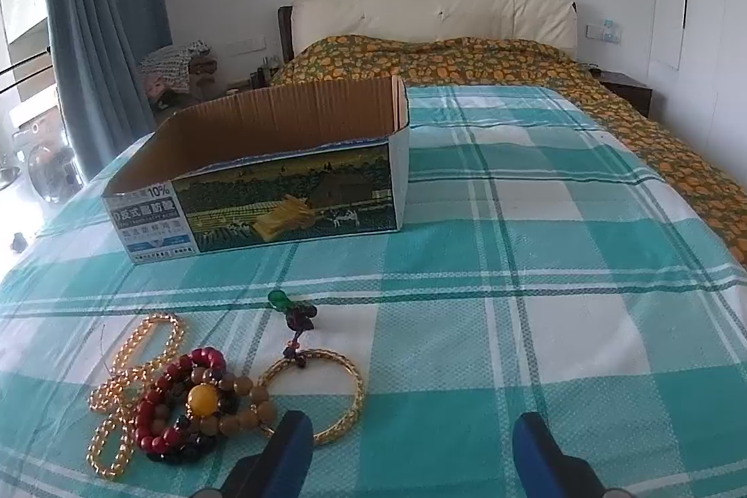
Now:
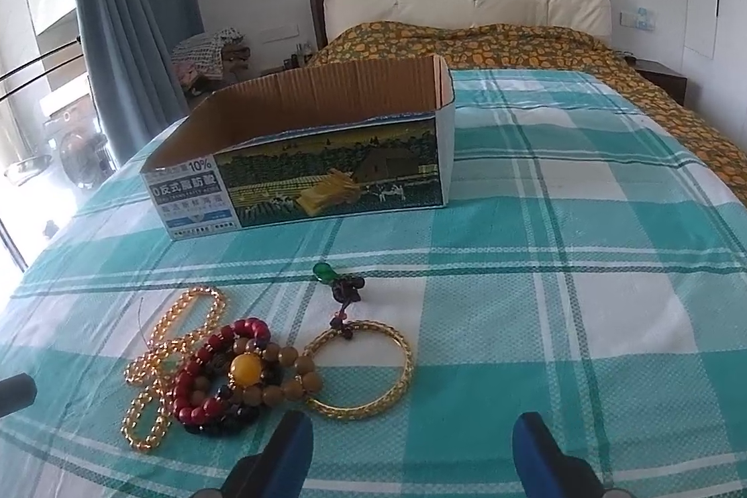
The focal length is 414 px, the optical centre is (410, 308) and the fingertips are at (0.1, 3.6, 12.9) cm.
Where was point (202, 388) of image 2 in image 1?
[162, 417]
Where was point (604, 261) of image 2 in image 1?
[557, 283]
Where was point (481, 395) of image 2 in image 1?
[431, 422]
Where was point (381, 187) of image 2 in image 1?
[335, 212]
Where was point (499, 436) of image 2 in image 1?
[449, 462]
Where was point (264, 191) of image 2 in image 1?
[221, 217]
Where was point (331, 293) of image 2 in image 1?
[285, 321]
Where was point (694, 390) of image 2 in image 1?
[647, 412]
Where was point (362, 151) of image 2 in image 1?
[316, 177]
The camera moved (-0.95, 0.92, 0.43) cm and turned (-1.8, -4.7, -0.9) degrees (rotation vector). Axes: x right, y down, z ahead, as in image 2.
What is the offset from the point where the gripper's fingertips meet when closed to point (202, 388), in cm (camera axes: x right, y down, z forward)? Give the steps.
In image 1: (162, 417)
Lens distortion: too large to triangulate
Estimated depth ≈ 22.0 cm
Right of the camera ≈ -12.4 cm
Down from the camera ≈ 4.8 cm
From the fingertips = (right, down, depth) − fingertips = (-12.4, 4.8, 22.0) − (0.1, 3.6, 12.9) = (-12.5, 1.2, 9.1) cm
Between the fingers? no
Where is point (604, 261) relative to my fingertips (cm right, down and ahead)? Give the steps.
In image 1: (557, 283)
Lens distortion: too large to triangulate
Estimated depth ≈ 27.2 cm
Right of the camera ≈ 13.9 cm
Down from the camera ≈ -3.4 cm
From the fingertips = (right, down, depth) − fingertips = (13.9, -3.4, 27.2) − (0.1, 3.6, 12.9) = (13.8, -7.0, 14.3) cm
Between the fingers? no
